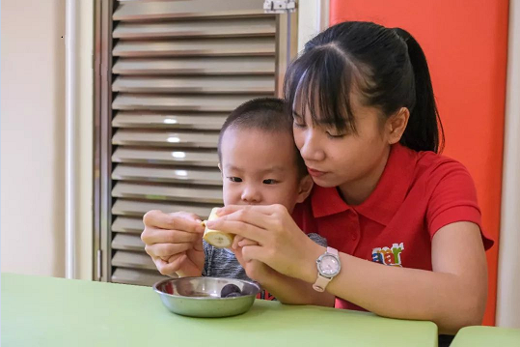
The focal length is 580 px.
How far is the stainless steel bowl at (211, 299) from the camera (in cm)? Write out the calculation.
Opposite edges: (153, 289), (259, 289)
Physical span ≈ 18.1 cm
Span in pixels = 259 − 153 = 106 px
Depth = focal length × physical span ÷ span in pixels = 580 × 18.1 ÷ 106 = 99.0 cm
